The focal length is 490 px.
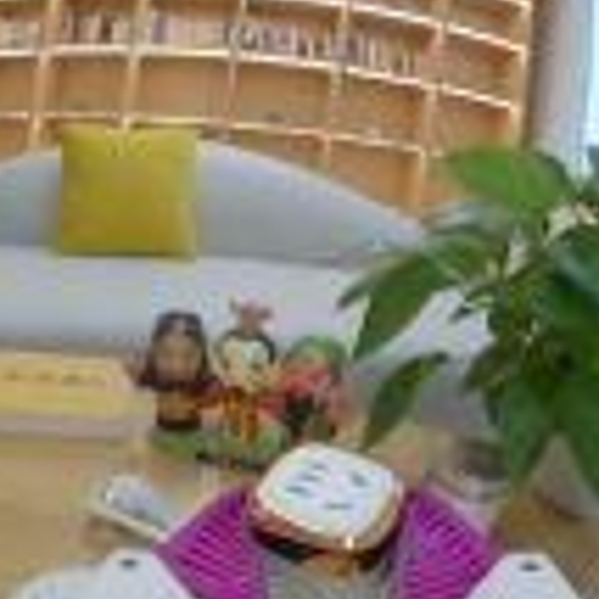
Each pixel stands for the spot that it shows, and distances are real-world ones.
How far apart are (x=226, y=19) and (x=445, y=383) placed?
8.337 feet

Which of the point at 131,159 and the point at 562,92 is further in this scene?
the point at 562,92

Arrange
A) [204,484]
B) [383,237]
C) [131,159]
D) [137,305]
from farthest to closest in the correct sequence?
[383,237], [131,159], [137,305], [204,484]

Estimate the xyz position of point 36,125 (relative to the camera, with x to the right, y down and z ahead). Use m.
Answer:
(-1.480, -0.948, 2.316)

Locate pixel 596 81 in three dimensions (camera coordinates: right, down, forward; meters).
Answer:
(1.858, -1.385, 2.454)

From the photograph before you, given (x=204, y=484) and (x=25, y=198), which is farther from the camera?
(x=25, y=198)

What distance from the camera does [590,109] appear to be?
8.309ft

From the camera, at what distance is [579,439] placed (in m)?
0.23

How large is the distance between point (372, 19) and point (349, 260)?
192.4 centimetres

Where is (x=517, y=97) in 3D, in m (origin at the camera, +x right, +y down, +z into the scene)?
(1.349, -1.261, 2.658)

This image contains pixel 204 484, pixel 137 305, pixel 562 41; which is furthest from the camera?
pixel 562 41

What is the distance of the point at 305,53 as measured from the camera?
256.8cm

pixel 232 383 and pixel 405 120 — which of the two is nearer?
pixel 232 383

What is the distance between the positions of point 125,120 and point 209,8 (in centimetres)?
82.2

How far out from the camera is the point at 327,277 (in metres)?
1.27

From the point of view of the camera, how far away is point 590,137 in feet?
8.41

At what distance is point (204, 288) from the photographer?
1.06 metres

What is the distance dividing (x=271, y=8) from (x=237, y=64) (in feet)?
1.33

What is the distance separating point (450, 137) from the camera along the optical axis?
9.394 ft

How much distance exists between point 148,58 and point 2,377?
2.53m

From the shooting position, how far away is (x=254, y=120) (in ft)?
8.70

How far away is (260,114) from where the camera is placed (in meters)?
2.65

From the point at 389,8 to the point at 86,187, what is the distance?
209.5 centimetres
